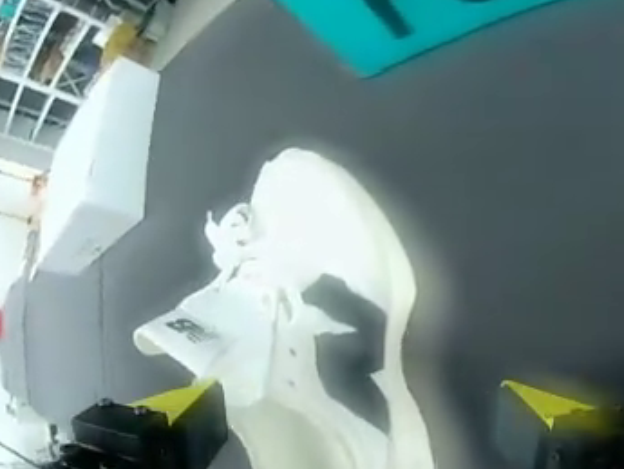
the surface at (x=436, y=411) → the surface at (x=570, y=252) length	5.3 in
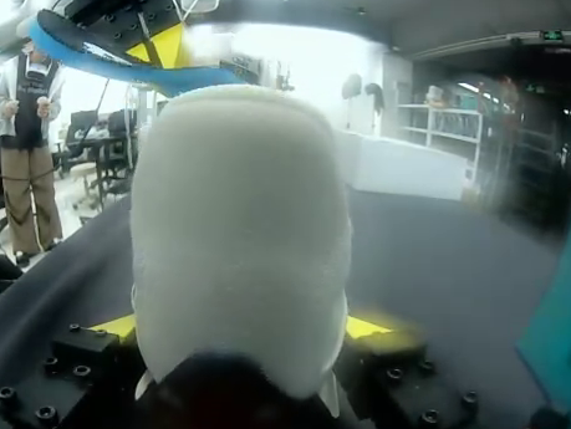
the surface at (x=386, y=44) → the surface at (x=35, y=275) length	225.9 in
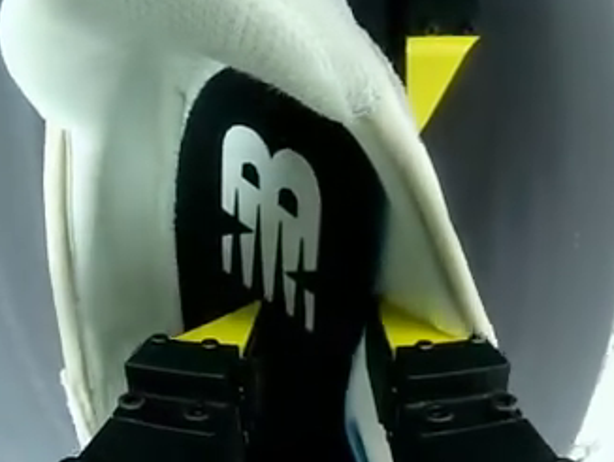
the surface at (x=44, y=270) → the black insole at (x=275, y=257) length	5.2 in
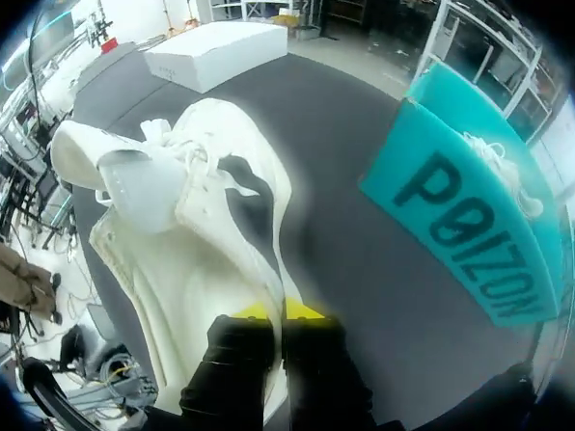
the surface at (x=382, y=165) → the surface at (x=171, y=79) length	22.5 in
